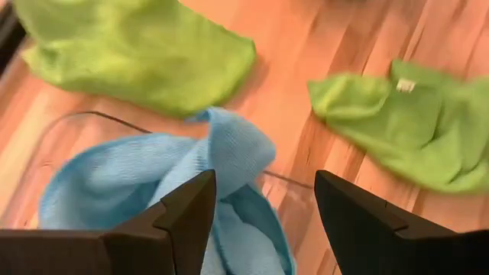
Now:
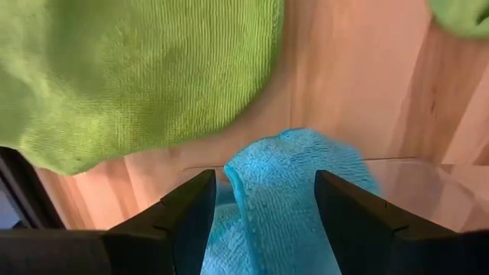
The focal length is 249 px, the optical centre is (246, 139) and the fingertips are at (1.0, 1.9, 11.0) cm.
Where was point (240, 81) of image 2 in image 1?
[212, 92]
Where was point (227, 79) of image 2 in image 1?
[204, 87]
